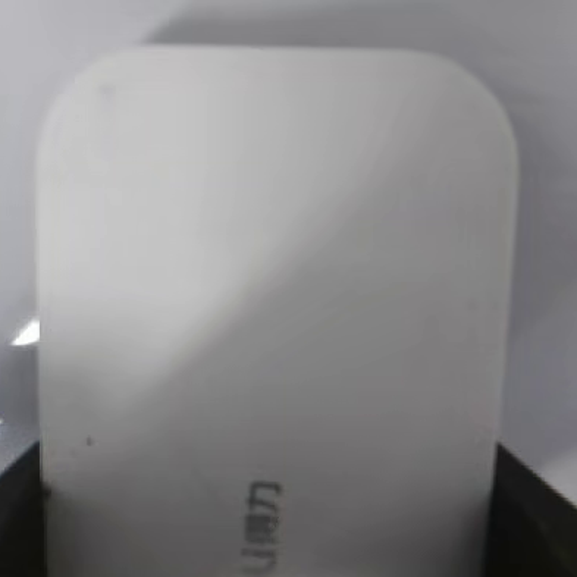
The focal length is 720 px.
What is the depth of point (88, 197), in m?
0.088
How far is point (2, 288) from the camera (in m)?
0.135
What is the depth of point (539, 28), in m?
0.125
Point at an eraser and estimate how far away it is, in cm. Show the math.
Position in the image: (272, 338)
Edge pixels: (38, 374), (502, 374)
Apparent size = 502 - 38 = 464 px
Actual size ~ 5.9 cm
Depth = focal length * actual size / apparent size = 720 * 5.9 / 464 = 9.2 cm
